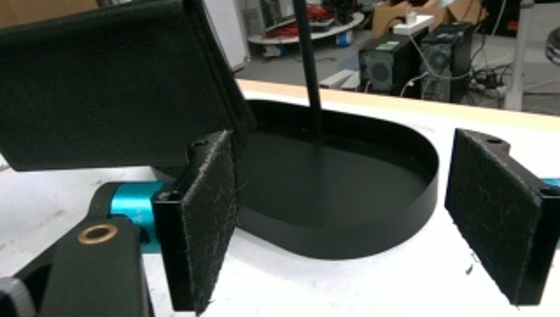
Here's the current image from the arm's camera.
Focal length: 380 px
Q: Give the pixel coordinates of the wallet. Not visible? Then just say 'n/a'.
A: (98, 91)
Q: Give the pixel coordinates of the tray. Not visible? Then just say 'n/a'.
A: (380, 232)
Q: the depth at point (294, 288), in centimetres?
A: 24.3 cm
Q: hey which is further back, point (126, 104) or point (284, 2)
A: point (284, 2)
